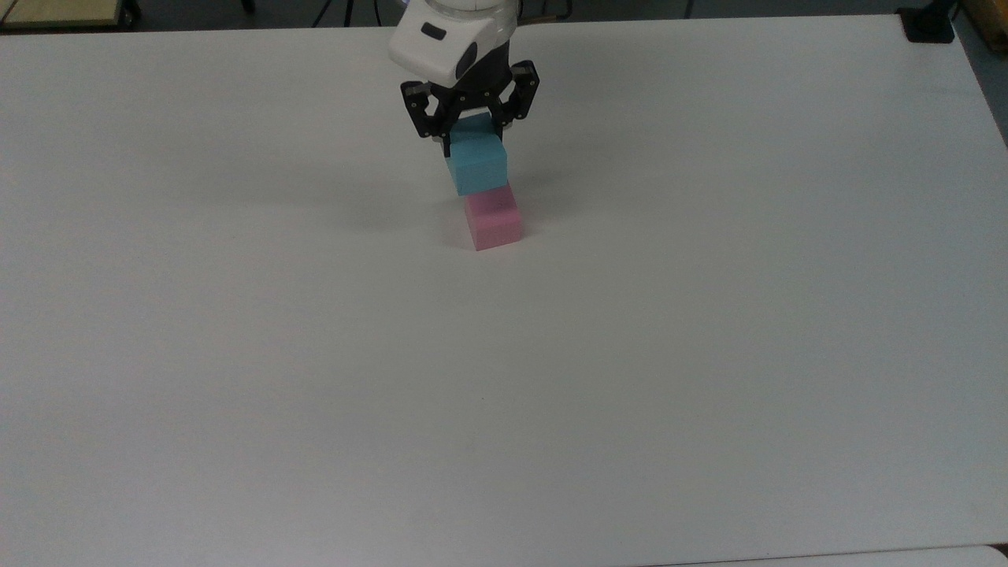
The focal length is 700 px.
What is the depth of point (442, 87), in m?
0.688
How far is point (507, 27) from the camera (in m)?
0.613
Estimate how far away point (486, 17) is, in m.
0.584
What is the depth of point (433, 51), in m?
0.579
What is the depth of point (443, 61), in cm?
57.8
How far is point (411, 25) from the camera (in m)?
0.588
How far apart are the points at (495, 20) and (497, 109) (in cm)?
14.4
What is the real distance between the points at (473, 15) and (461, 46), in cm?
2.8
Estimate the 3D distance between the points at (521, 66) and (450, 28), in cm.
15.3
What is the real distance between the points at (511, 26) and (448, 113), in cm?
12.9
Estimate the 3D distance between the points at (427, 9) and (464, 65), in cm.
5.5
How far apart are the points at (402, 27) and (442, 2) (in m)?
0.040
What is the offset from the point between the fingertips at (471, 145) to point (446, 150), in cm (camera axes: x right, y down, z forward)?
-2.7, 1.0, -2.0
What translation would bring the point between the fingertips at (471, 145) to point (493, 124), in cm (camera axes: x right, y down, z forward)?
2.5, -2.0, -1.5
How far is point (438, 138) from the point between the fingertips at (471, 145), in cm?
4.9
